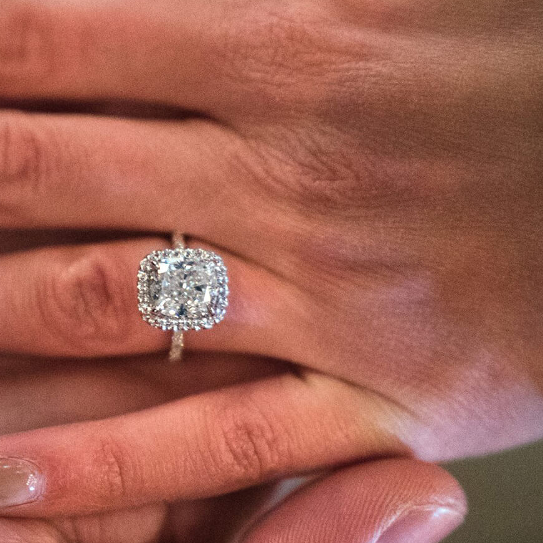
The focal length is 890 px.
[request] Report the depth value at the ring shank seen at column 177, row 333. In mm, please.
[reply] 126 mm
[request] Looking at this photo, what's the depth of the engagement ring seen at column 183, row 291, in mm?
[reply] 124 mm
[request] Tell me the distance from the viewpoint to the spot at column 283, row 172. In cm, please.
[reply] 12.6 cm
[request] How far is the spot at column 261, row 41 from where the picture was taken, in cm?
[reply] 12.8 cm
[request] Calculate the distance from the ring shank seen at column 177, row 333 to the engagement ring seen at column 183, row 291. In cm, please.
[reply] 0.6 cm
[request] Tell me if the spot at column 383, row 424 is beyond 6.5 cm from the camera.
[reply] yes
